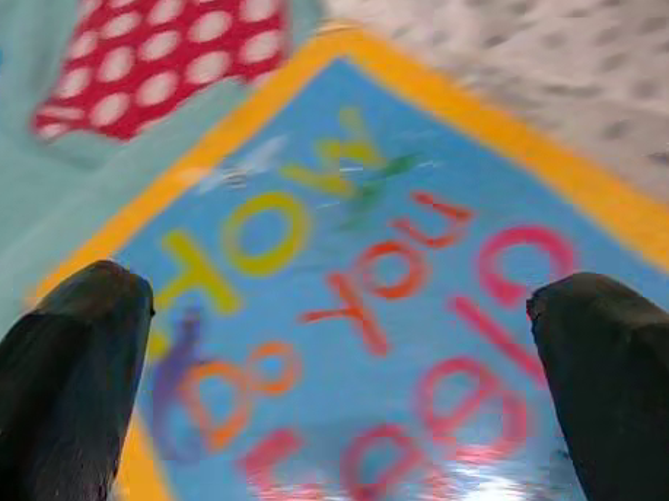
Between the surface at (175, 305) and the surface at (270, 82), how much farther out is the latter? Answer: Approx. 4.0cm
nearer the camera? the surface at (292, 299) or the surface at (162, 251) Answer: The surface at (292, 299)
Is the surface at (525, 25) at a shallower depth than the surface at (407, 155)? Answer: No
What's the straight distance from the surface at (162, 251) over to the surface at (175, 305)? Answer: Approx. 2.5cm
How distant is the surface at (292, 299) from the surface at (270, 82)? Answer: Approx. 9.9cm
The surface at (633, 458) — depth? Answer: Approx. 7.5cm
